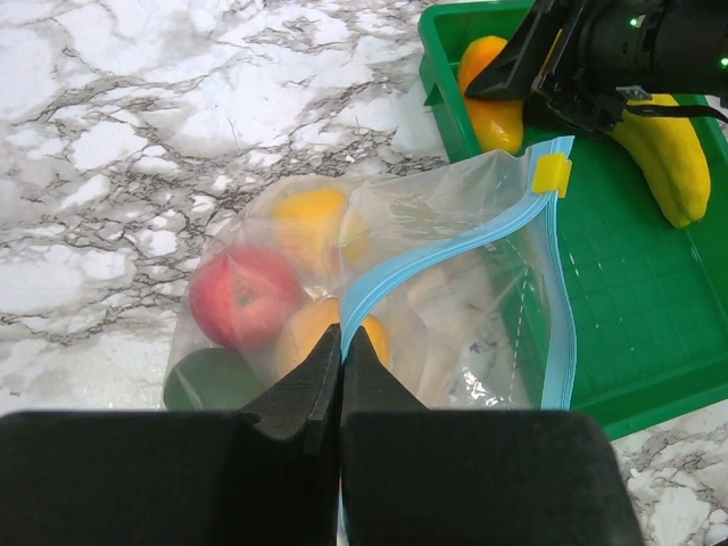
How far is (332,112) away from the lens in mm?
408

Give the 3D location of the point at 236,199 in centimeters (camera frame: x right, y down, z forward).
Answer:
(-11.0, -6.6, 37.2)

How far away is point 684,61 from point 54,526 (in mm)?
312

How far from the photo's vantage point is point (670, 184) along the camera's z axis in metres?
0.398

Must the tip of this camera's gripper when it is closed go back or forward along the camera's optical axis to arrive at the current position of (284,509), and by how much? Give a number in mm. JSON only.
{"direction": "back", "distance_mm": 95}

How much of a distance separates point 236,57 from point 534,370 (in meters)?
0.382

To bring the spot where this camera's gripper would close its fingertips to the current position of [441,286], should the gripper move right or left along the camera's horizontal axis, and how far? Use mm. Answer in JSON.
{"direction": "right", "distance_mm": 69}

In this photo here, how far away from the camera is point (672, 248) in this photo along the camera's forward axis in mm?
427

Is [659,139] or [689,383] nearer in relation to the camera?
[689,383]

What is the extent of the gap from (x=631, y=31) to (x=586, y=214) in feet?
0.625

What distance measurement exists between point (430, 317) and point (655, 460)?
0.228 meters

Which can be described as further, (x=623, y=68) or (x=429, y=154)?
(x=429, y=154)

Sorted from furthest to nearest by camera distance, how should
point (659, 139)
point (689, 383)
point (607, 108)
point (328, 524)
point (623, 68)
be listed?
point (659, 139) > point (689, 383) > point (607, 108) > point (623, 68) > point (328, 524)

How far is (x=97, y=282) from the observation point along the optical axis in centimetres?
33.7

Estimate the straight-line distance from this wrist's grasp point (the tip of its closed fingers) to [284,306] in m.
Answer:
0.135

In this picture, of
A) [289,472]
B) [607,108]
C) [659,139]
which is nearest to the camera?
[289,472]

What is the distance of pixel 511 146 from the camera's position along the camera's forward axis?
37.2 cm

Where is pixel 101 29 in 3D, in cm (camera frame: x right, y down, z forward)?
(-23.6, -22.2, 39.2)

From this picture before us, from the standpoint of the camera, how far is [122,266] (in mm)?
343

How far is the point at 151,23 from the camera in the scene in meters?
0.401

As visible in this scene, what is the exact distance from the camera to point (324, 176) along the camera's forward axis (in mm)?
388

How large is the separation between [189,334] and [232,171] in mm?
141

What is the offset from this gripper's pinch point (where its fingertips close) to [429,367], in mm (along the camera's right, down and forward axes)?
(56, 53, 211)

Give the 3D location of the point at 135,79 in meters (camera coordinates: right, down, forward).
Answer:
(-0.202, -0.174, 0.384)

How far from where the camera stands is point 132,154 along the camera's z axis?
367mm

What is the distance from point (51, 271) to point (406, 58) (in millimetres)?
364
